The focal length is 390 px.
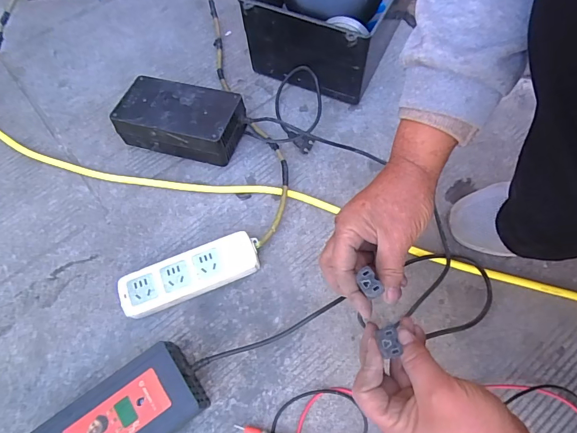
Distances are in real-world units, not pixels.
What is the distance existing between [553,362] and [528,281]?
0.303 feet

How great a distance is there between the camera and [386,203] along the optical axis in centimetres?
31.6

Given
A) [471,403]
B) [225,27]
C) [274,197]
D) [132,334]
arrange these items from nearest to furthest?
1. [471,403]
2. [132,334]
3. [274,197]
4. [225,27]

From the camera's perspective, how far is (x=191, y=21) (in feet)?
2.276

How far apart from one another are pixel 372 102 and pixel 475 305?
1.053ft

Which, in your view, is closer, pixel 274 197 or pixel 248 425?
pixel 248 425

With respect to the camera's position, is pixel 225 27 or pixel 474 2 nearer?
pixel 474 2

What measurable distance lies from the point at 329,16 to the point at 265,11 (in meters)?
0.104

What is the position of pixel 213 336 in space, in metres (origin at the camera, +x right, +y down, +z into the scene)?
(-0.090, 0.145, 0.476)

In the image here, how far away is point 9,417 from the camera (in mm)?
452

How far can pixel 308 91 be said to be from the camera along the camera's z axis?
60.6 cm

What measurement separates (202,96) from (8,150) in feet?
1.029

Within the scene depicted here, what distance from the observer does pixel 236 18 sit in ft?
2.266

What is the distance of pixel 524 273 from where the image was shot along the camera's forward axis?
48.7cm

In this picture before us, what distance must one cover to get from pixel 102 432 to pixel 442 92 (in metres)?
0.442

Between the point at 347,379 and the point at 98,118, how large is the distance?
52.2 cm

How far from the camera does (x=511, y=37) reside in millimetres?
289

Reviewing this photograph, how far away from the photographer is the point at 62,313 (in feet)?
1.626

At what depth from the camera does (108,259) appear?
1.705 ft

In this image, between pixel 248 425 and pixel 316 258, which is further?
pixel 316 258

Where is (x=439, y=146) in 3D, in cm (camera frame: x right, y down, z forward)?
(12.1, -5.6, 31.5)

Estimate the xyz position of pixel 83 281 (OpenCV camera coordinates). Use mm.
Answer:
(-265, 83, 509)

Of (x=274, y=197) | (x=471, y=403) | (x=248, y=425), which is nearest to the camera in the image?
(x=471, y=403)
